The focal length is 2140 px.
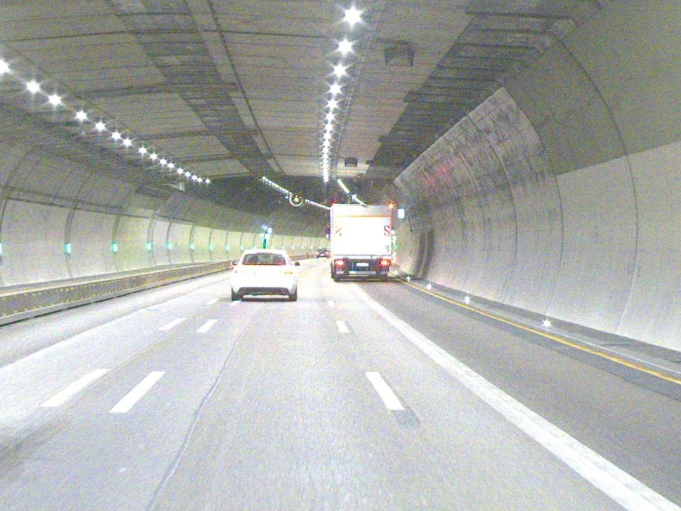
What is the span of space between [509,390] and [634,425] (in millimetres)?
4270

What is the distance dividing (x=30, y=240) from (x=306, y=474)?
2425 inches

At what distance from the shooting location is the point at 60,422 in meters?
18.1

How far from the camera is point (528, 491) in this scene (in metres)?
13.3

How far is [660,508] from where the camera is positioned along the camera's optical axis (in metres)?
12.5

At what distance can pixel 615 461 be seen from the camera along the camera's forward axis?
598 inches

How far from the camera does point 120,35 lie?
38.7m

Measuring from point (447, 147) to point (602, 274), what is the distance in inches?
1316

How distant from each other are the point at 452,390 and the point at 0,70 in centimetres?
2333

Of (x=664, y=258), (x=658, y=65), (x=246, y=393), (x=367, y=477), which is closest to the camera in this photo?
(x=367, y=477)

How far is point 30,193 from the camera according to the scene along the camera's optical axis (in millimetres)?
72841

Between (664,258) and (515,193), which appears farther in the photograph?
(515,193)

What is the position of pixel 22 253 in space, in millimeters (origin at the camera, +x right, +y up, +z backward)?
(-10876, 72, -73079)

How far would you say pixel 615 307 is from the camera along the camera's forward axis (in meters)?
38.0

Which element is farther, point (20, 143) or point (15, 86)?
point (20, 143)

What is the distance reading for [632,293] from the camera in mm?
36807

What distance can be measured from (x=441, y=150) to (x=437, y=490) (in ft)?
210

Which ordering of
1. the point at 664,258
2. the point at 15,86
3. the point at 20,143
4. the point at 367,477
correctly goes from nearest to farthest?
the point at 367,477
the point at 664,258
the point at 15,86
the point at 20,143

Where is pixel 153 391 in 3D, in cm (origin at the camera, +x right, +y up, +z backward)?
(-189, -137, -2160)

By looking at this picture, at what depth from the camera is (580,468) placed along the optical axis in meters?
14.7

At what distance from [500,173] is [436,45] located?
74.9 feet

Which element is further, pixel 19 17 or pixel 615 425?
pixel 19 17

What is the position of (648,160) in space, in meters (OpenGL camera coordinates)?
(5.06, 1.55, -35.17)
